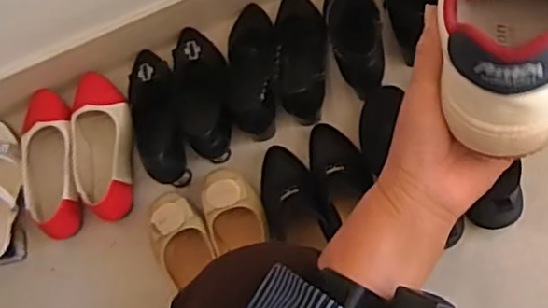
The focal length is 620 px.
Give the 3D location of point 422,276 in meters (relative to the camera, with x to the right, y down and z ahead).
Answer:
(0.095, 0.078, 0.387)

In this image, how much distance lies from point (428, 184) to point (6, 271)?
827mm

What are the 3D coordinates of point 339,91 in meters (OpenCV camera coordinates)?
(0.114, -0.105, 1.041)

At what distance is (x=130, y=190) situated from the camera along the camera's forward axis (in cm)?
101.3

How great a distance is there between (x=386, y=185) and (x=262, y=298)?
4.21 inches

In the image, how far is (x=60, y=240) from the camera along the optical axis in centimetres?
101.0

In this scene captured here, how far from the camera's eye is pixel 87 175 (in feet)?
3.329

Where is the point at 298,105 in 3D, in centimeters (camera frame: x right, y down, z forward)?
(4.2, -7.5, 96.9)

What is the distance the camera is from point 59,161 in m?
1.031

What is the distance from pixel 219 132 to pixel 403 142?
0.569 m

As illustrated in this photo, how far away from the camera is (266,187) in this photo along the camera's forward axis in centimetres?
96.3

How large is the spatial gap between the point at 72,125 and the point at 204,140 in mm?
243

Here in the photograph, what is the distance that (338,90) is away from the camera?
3.417 ft

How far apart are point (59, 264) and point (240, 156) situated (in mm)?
318

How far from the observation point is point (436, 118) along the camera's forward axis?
1.248 ft

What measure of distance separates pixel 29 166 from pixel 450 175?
806 mm

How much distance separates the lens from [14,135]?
3.495ft

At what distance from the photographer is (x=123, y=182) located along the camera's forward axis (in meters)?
1.009
